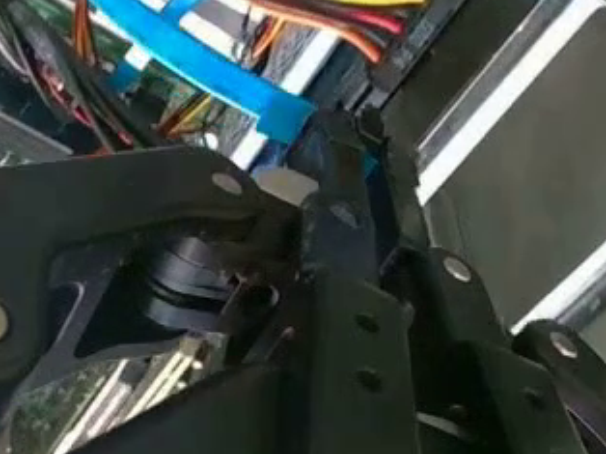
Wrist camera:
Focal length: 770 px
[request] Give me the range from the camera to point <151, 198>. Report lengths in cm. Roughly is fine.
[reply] Depth: 10 centimetres.
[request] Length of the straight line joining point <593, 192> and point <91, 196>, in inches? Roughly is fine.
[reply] It's about 6 inches.
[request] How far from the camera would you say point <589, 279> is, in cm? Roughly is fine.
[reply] It's about 18 centimetres away.
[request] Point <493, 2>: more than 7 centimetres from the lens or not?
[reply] Yes
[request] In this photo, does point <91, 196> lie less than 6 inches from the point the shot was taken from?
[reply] Yes
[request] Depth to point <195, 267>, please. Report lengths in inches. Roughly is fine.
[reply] The camera is 4 inches from point <195, 267>.
